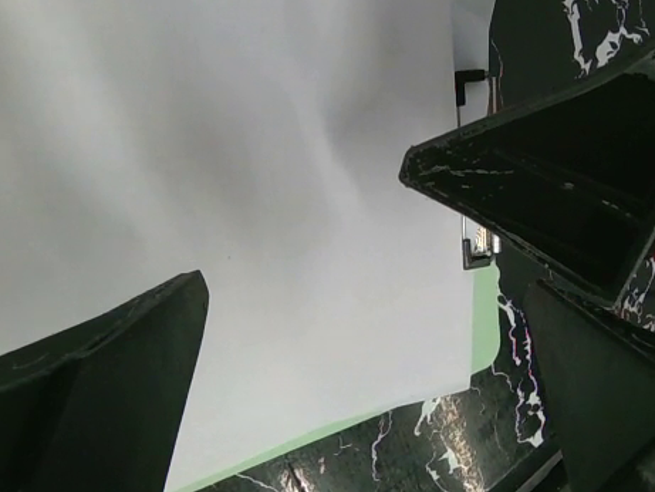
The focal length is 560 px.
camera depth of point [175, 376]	128 mm.
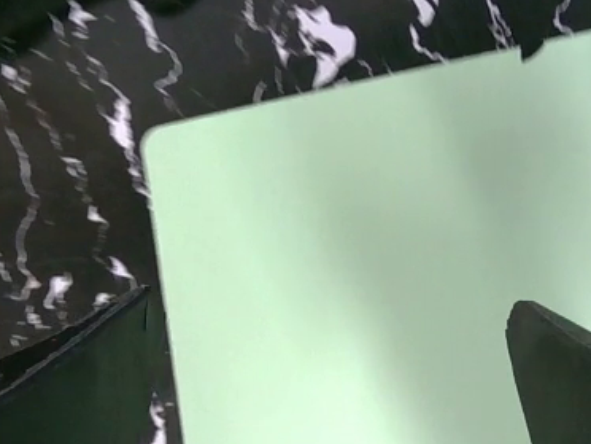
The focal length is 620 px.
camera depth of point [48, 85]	371 mm.
